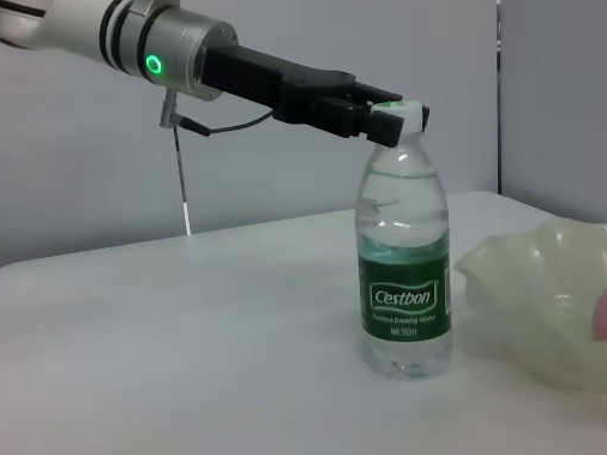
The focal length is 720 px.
depth reading for the spot at pixel (151, 432) - 44.7 cm
farther object (the spot at pixel (547, 414) | the spot at pixel (241, 219)) - The spot at pixel (241, 219)
sensor-to-spot at pixel (259, 204) distance - 88.4 cm
